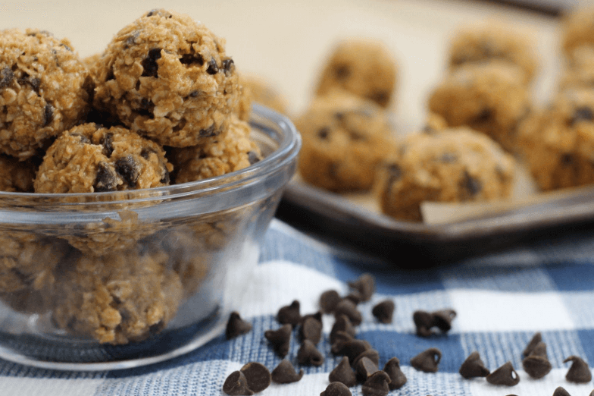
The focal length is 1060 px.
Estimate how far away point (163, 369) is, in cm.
31.7
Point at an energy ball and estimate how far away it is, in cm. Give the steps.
Pixel: (168, 80)
Endpoints: (104, 51), (233, 108)
Apparent size = sqrt((233 - 104)**2 + (108 - 51)**2) = 141 px
Real size ~ 3.8 cm
Distance from the camera = focal length * real size / apparent size = 1060 * 3.8 / 141 = 28.6 cm
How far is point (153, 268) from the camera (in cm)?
29.8
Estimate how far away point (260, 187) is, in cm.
30.5
